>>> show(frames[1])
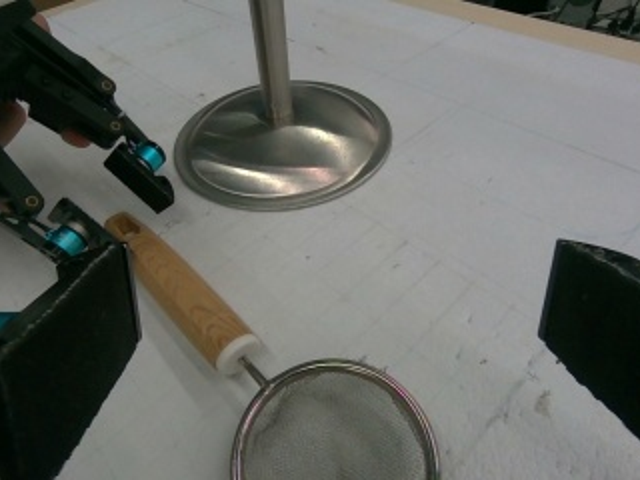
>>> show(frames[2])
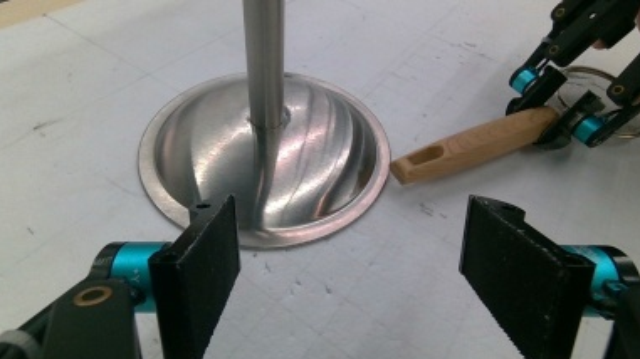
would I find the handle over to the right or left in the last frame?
right
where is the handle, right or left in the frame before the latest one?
left
